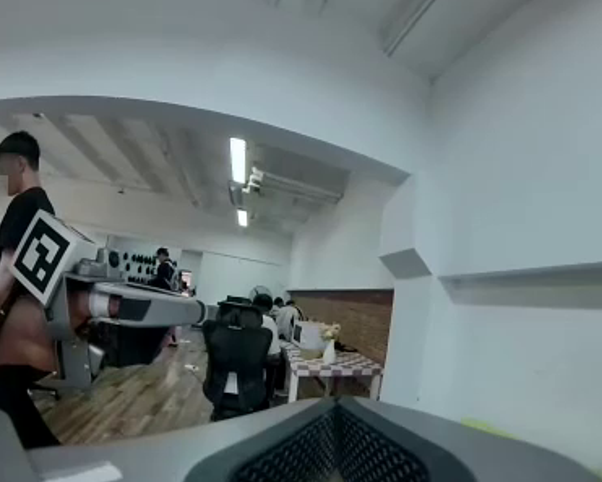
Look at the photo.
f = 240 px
Q1. distance from the point at (341, 231) to the point at (352, 59), in feet?
A1. 7.1 feet or so.

Q2. Let me know the depth of the point at (195, 257). In feet, please.
A2. Approximately 19.4 feet.

Q3. In three-dimensional space, how far apart are the point at (463, 150) and the point at (375, 262), in feet?
A3. Around 4.1 feet.

